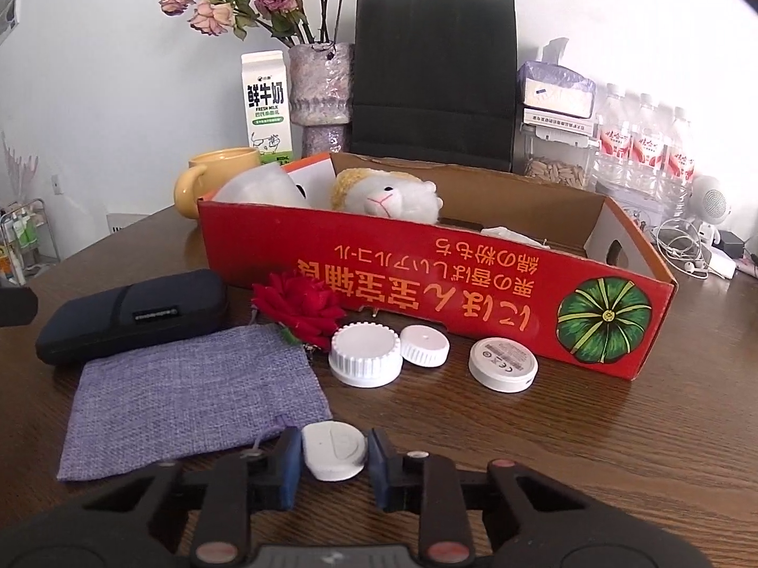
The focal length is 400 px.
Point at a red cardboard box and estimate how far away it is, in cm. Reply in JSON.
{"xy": [588, 299], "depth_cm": 18.5}
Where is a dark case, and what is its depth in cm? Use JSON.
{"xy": [175, 306], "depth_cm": 22.4}
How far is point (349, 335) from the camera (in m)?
0.218
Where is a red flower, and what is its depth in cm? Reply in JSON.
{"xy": [299, 302], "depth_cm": 21.8}
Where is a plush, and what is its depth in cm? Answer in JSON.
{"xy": [361, 191], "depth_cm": 29.6}
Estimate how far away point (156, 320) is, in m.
0.222
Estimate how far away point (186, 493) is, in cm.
8.4
